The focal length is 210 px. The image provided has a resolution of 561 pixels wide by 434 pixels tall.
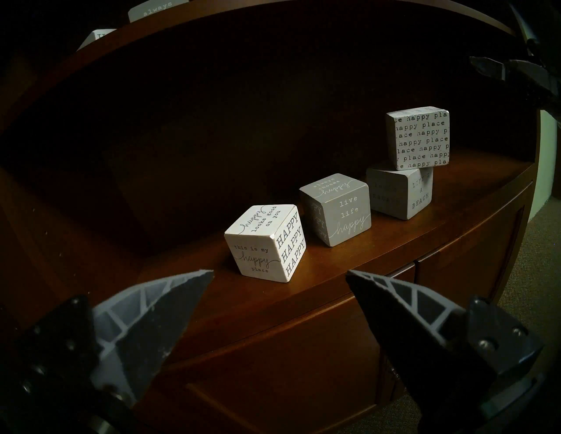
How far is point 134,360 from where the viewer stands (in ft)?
0.195

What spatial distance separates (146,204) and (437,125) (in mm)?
552

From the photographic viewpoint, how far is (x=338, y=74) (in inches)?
17.32

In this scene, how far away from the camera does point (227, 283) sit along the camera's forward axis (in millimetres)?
305

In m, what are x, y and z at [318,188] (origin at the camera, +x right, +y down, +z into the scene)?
(0.060, -0.042, 0.322)

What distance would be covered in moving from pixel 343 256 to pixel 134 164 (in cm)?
44.0

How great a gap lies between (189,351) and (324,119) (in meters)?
0.504

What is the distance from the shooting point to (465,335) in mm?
43

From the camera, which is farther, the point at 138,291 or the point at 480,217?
the point at 480,217

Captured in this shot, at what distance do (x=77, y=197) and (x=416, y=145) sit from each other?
50.6cm

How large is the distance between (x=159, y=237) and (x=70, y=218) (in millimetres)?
239

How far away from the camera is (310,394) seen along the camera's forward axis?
0.387m

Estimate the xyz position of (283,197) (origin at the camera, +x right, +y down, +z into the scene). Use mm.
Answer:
(11, -45, 523)

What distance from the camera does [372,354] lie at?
1.238 feet

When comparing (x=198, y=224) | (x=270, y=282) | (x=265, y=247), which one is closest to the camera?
(x=265, y=247)

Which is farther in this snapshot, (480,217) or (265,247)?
(480,217)

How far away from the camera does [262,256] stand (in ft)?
0.874

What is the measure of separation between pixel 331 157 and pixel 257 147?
184 mm

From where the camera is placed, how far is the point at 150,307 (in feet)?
0.234

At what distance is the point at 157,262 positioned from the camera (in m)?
0.417

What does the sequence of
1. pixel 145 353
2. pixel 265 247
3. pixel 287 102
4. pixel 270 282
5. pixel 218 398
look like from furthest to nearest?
pixel 287 102 > pixel 218 398 > pixel 270 282 > pixel 265 247 > pixel 145 353

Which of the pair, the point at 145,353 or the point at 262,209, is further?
the point at 262,209

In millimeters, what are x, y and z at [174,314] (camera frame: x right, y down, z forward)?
(-44, 42, 85)
